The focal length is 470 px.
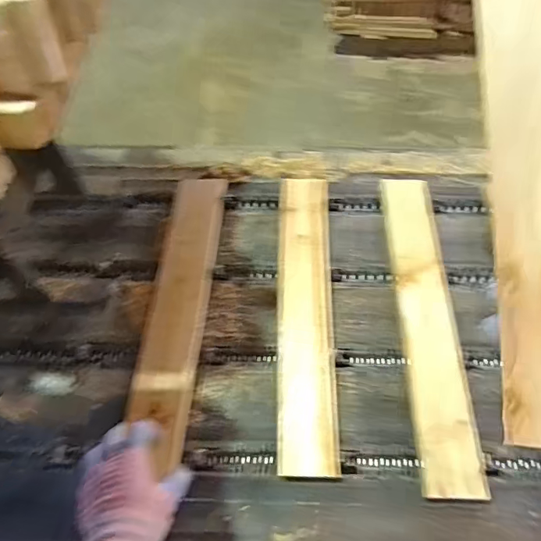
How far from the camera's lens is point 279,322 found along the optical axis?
60.1 centimetres

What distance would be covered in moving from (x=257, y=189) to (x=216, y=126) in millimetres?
1557

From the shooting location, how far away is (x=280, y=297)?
0.622 metres

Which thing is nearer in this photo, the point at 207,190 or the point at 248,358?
the point at 248,358

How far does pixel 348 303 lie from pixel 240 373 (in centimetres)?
17.3

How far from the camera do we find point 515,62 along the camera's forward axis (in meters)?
0.226

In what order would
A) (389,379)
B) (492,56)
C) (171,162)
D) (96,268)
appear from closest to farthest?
(492,56), (389,379), (96,268), (171,162)

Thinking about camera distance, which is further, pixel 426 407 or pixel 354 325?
pixel 354 325

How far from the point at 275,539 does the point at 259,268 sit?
336mm

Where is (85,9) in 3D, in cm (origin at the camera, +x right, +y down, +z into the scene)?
(-16.3, -22.9, 40.8)

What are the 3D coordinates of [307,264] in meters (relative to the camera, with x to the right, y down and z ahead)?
(0.051, -0.009, 0.651)

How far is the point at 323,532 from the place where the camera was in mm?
485

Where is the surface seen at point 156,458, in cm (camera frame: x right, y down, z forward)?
(-11.7, 19.3, 47.8)

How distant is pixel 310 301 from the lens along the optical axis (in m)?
0.618

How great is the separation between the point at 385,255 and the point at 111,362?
407 mm

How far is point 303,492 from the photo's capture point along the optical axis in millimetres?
500

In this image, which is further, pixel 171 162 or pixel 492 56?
pixel 171 162

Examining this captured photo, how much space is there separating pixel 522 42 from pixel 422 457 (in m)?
0.433

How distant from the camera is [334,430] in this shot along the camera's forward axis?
524 mm

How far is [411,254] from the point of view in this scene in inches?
25.99

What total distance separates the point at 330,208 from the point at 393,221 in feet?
0.316

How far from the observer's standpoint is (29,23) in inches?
13.57

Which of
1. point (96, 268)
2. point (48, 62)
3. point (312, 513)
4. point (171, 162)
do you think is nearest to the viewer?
point (48, 62)
